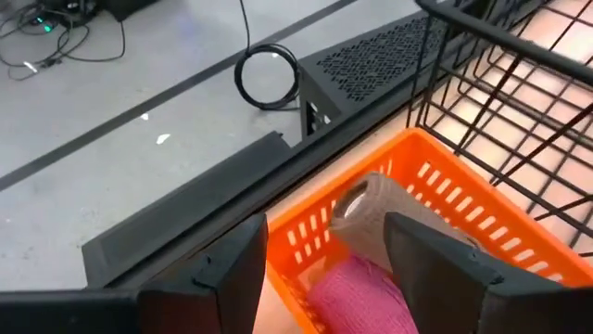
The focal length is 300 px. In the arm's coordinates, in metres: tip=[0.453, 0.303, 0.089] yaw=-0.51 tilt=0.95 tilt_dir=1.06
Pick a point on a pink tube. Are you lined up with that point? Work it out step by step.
Pink tube: at (357, 295)
Where the gripper would land, going straight down: (317, 279)
Offset right in the image ~ 0.016 m
Offset up in the image ~ -0.016 m
Image right, in the arm's axes = (cos(yaw), sin(yaw)) = (cos(-0.51), sin(-0.51)) = (0.873, -0.488)
Image up, in the arm's axes = (-sin(yaw), cos(yaw)) = (0.488, 0.873)
Move = offset right * image right + offset up * image up = 0.016 * (0.873, -0.488) + (-0.016) * (0.488, 0.873) = (0.006, -0.022) m
Goal = tip + move = (0.453, 0.303) + (0.006, -0.022) = (0.459, 0.281) m
Distance to move = sqrt(0.006**2 + (-0.022)**2) = 0.023 m
Lined up (within 0.02 m)? 0.023 >= 0.02, so no
